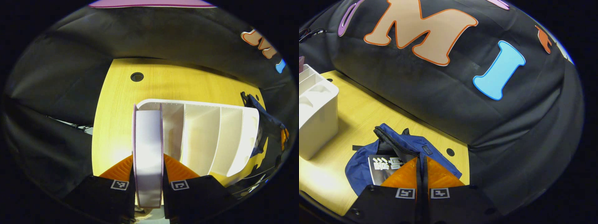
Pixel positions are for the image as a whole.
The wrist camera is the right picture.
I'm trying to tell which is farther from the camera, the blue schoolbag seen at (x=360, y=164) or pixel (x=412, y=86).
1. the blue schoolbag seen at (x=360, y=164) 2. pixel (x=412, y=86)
2
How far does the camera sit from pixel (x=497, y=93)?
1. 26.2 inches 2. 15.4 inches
2
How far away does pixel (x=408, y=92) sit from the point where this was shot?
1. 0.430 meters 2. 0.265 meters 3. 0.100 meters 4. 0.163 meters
1
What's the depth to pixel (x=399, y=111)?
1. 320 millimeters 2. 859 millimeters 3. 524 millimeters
3
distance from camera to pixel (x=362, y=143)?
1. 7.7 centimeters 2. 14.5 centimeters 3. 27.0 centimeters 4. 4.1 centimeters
3
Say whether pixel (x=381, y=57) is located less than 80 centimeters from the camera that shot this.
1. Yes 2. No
1
